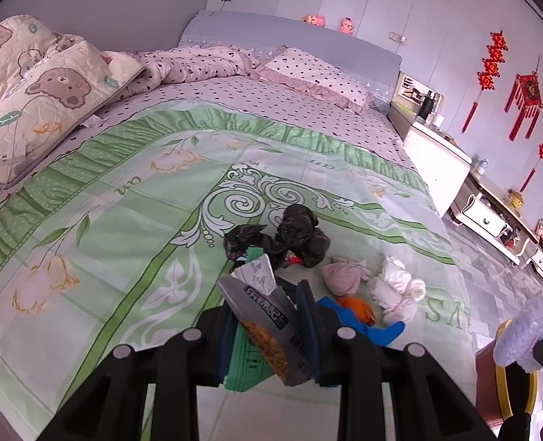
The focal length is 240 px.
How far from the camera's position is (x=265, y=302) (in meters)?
0.102

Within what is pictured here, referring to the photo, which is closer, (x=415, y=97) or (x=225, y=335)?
(x=225, y=335)

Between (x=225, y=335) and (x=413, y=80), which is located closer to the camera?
(x=225, y=335)

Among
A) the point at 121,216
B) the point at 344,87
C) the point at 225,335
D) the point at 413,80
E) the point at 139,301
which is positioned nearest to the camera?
the point at 225,335

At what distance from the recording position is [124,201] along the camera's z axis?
32.8cm

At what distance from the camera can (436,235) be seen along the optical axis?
448 mm

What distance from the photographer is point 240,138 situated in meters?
0.599

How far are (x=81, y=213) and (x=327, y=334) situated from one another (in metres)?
0.380

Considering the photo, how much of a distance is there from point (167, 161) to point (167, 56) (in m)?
1.369

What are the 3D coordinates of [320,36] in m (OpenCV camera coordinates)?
(0.415, -1.554, 1.511)

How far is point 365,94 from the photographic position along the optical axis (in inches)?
53.60

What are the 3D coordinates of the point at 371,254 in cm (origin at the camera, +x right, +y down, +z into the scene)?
(16.9, 5.6, 36.9)

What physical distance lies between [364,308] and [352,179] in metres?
0.379

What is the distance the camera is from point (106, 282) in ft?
0.730

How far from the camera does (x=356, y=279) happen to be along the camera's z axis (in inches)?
11.28

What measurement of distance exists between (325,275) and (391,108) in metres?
1.784

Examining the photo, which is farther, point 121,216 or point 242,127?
point 242,127

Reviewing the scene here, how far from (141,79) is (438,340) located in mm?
1251

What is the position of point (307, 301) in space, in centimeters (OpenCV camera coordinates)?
(1.6, 3.6, 9.9)

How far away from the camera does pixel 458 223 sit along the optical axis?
1.627 meters

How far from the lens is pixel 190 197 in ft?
1.240

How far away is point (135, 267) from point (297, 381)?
0.242 meters

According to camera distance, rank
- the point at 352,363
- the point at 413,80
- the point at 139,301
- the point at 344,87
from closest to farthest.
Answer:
1. the point at 352,363
2. the point at 139,301
3. the point at 344,87
4. the point at 413,80
